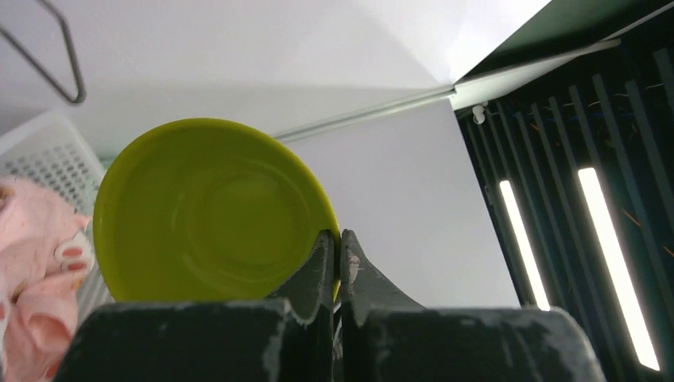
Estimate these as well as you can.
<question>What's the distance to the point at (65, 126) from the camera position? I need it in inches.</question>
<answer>18.4 in.</answer>
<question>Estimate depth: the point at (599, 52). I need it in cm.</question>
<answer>179.1 cm.</answer>
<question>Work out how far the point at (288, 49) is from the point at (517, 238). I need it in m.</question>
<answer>2.861 m.</answer>
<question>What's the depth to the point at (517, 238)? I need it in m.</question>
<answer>2.841 m.</answer>
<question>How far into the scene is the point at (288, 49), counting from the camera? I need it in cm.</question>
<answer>50.0 cm.</answer>
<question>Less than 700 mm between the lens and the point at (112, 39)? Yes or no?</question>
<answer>Yes.</answer>
